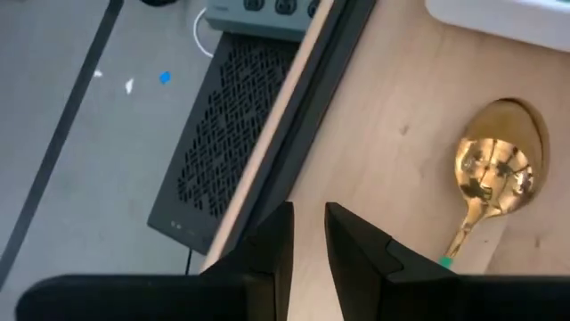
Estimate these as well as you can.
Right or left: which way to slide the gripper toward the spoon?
My answer: right.
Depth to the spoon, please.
Its depth is about 5.7 inches.
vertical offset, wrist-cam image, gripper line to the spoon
Should be 0.2 inches up.
